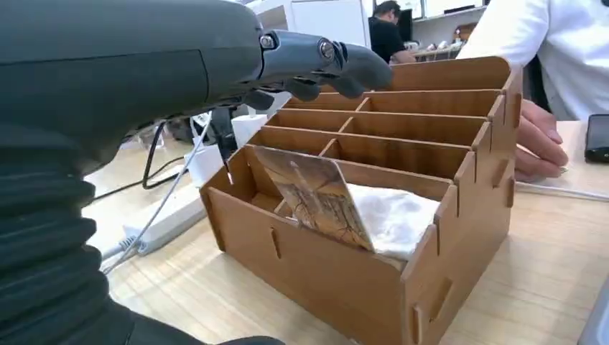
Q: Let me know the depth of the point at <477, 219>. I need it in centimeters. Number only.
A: 18.0
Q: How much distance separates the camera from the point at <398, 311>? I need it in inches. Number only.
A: 5.5
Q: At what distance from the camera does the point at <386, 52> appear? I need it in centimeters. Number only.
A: 175.8
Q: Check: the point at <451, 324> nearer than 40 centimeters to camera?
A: yep
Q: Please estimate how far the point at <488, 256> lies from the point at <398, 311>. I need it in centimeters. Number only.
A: 11.1
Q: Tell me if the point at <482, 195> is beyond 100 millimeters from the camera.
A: yep
